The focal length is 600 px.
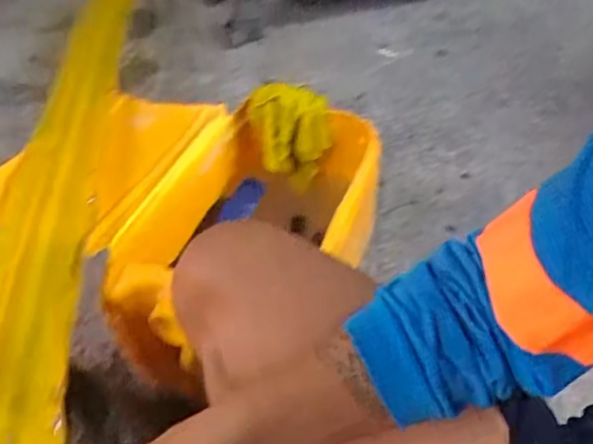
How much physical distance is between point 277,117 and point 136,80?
0.51m

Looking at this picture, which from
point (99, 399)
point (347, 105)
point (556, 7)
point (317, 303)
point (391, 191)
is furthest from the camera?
point (556, 7)

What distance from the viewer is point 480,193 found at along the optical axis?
3.672ft

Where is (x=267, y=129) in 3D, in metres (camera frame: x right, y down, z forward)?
(-0.043, -0.137, 0.887)

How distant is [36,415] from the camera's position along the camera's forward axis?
541 millimetres

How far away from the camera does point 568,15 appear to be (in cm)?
137.3

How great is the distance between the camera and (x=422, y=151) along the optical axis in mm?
1135

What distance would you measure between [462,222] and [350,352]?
0.71m

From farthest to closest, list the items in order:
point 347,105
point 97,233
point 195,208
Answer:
point 347,105 > point 195,208 > point 97,233

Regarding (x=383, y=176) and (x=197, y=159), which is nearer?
(x=197, y=159)

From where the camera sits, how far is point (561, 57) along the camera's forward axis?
1323 millimetres

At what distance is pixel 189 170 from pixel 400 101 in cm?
56.5

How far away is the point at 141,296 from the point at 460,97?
86.5cm

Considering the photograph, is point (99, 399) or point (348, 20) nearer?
point (99, 399)

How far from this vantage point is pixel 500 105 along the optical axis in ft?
4.06

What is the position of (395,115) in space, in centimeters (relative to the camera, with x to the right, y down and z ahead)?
(19.9, -21.4, 119.9)

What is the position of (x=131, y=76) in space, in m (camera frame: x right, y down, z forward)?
(-0.341, -0.300, 1.235)

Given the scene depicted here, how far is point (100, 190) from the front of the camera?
0.92 m

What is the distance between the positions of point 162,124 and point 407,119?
1.656ft

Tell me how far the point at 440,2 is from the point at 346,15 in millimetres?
261

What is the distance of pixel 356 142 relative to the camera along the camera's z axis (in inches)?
35.06

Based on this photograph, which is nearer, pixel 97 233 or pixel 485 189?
pixel 97 233

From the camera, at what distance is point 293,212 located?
903mm
